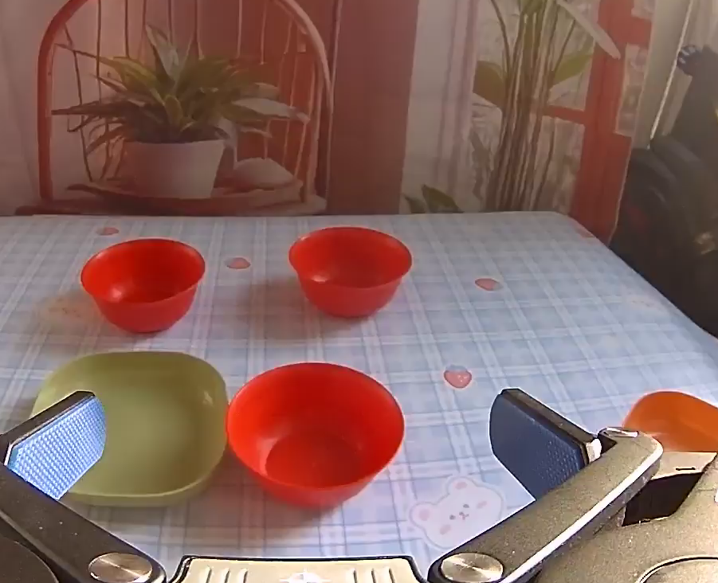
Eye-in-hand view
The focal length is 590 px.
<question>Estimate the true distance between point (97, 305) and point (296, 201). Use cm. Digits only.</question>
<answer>41.6</answer>
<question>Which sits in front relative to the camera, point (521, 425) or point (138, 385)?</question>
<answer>point (521, 425)</answer>
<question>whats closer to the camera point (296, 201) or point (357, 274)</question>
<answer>point (357, 274)</answer>
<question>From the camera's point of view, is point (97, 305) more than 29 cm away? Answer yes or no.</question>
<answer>yes</answer>
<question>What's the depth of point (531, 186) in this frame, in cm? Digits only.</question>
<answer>90.2</answer>
